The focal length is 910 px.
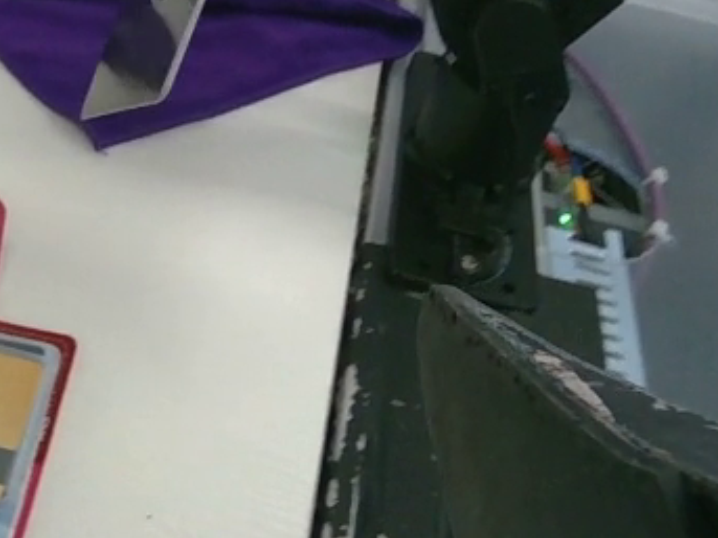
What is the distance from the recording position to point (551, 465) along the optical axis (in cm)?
10.4

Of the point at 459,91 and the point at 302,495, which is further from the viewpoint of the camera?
the point at 459,91

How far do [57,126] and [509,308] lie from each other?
23.8 cm

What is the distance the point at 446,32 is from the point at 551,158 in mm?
145

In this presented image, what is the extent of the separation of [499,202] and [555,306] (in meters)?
0.061

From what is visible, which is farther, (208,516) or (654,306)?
(654,306)

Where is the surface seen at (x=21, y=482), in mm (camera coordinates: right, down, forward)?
(-116, 74, 301)

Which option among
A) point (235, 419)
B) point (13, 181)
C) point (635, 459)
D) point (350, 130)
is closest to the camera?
point (635, 459)

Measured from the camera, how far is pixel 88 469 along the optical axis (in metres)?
0.322

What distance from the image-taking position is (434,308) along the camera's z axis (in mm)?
145

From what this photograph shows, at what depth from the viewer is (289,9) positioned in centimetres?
55.6

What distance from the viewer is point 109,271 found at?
389mm

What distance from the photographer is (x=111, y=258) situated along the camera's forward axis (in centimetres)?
39.4

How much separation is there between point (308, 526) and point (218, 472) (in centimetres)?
3.7

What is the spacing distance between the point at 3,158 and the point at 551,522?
37.8 centimetres

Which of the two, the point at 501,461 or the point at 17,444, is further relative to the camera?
the point at 17,444

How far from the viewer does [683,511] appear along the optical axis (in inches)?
3.12

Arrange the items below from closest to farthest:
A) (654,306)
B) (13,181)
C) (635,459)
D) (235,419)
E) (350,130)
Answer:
(635,459), (235,419), (13,181), (654,306), (350,130)

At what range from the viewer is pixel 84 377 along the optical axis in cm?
34.8

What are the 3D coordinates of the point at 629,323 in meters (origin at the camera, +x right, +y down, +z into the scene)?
(0.120, 0.024, 0.452)

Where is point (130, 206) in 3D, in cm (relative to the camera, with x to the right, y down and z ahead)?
(-10.9, -3.0, 42.0)

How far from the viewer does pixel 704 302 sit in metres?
0.477

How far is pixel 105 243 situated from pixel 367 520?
0.164 m
